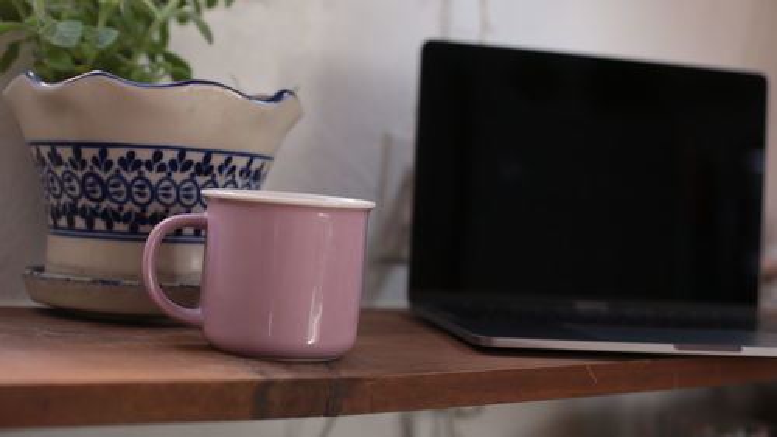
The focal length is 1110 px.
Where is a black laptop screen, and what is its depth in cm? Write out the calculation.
Pixel: (585, 179)
Edge pixels: (417, 167), (759, 192)
Size in the image = sqrt((759 - 417)**2 + (192 - 167)**2) = 343 px
Actual size ~ 27.3 cm
Depth = focal length * actual size / size in the image = 1110 * 27.3 / 343 = 88.3 cm
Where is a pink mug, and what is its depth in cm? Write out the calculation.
Pixel: (272, 272)
Edge pixels: (143, 263), (361, 279)
Size in the image = sqrt((361 - 143)**2 + (279 - 263)**2) = 219 px
Actual size ~ 11.5 cm
Depth = focal length * actual size / size in the image = 1110 * 11.5 / 219 = 58.3 cm
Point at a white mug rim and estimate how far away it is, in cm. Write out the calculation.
Pixel: (288, 198)
Edge pixels: (202, 192), (373, 206)
Size in the image = sqrt((373 - 202)**2 + (206 - 192)**2) = 172 px
Actual size ~ 9.0 cm
Depth = focal length * actual size / size in the image = 1110 * 9.0 / 172 = 58.1 cm
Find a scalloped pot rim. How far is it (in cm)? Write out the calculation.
Pixel: (156, 86)
Edge pixels: (19, 73), (296, 95)
Size in the image = sqrt((296 - 19)**2 + (95 - 73)**2) = 278 px
Actual size ~ 16.4 cm
Depth = focal length * actual size / size in the image = 1110 * 16.4 / 278 = 65.5 cm
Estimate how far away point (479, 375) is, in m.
0.591
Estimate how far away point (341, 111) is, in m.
0.876
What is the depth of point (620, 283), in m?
0.880
